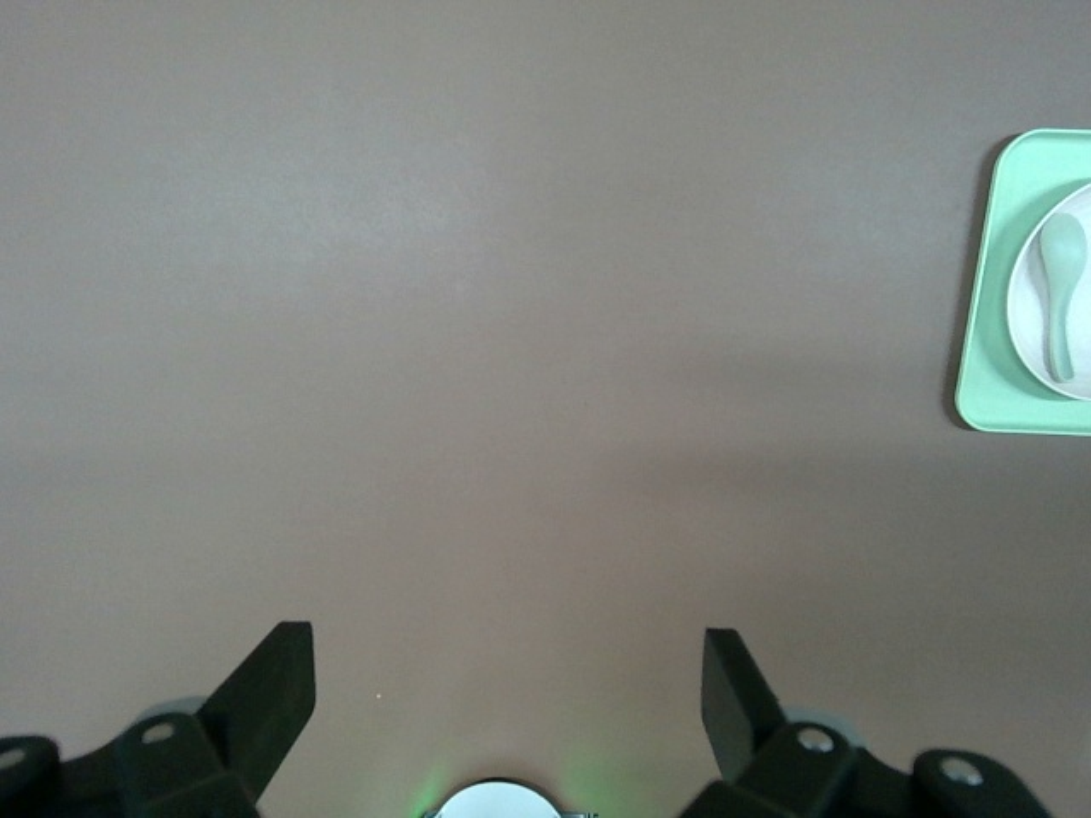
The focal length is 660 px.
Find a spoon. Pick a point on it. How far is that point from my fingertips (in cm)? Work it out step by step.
Where the fingertips would meet: at (509, 666), depth ~ 16.4 cm
Spoon: at (1062, 239), depth ~ 57.6 cm
Forward = object depth - fingertip depth = 57.6 - 16.4 = 41.2 cm
Right of the fingertips ~ 46.0 cm
Down from the fingertips ~ -21.8 cm
Straight-line distance = sqrt(forward**2 + right**2 + down**2) = sqrt(41.2**2 + 46.0**2 + (-21.8)**2) = 65.5 cm
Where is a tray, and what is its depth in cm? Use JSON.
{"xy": [1044, 166], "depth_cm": 56.9}
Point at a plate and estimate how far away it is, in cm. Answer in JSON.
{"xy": [1028, 293], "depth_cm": 58.7}
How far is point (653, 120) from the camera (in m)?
0.571
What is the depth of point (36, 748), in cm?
9.9
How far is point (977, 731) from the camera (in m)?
0.684
